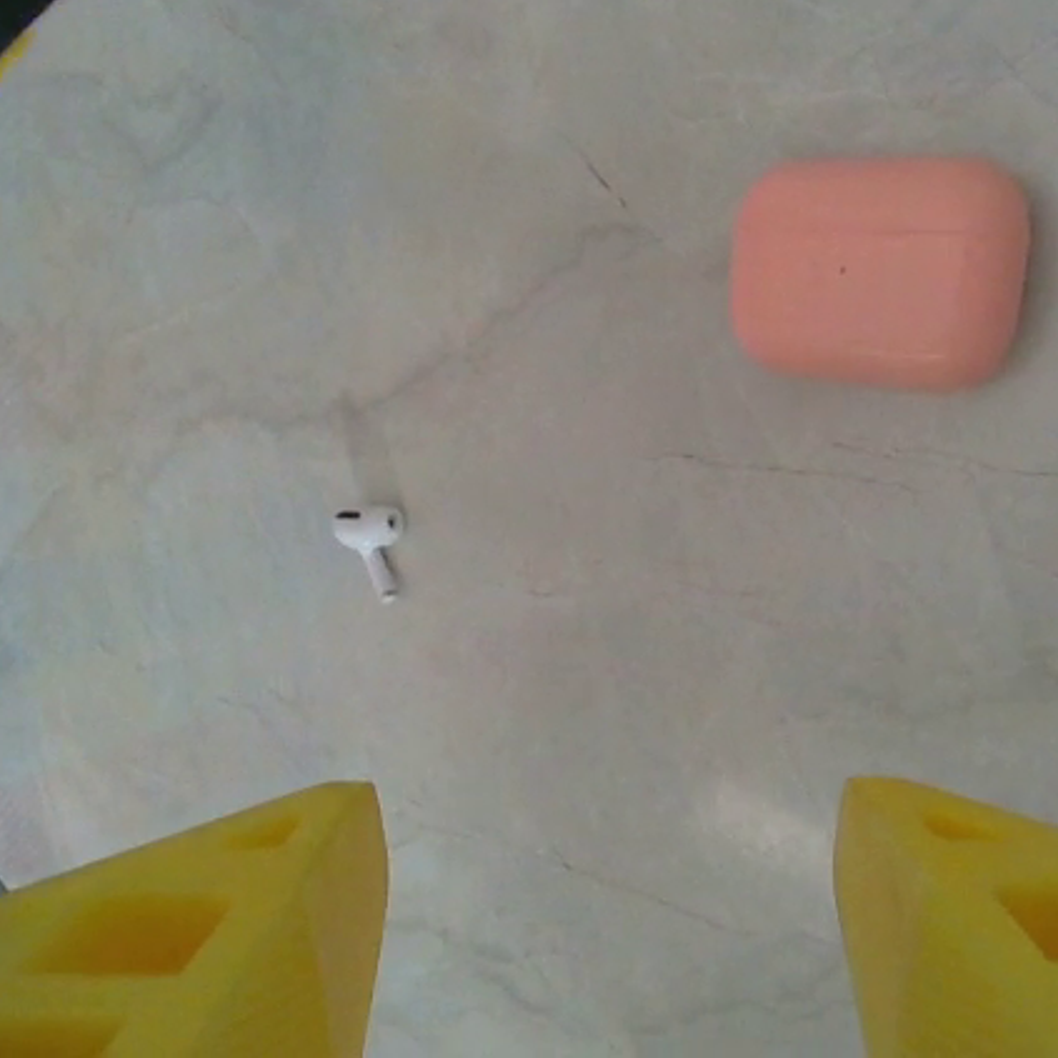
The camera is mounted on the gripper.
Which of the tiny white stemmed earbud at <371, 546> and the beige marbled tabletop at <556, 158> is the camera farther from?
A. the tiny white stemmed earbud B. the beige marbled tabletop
A
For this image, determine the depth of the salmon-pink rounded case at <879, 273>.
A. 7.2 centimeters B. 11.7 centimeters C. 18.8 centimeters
C
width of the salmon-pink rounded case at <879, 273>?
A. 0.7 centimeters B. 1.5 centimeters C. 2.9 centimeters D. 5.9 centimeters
D
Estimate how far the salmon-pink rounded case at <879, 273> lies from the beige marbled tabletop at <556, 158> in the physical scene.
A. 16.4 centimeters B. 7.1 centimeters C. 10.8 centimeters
C
